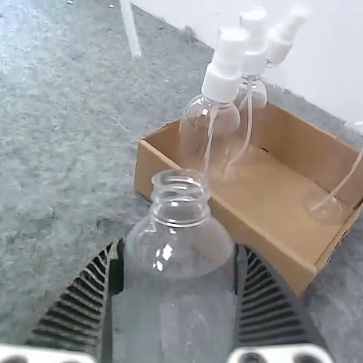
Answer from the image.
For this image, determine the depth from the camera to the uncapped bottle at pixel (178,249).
118mm

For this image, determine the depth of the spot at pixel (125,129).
356mm

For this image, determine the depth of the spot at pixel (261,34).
235mm

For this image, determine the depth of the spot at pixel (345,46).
416mm

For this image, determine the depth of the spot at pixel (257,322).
88mm

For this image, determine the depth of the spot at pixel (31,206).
266mm

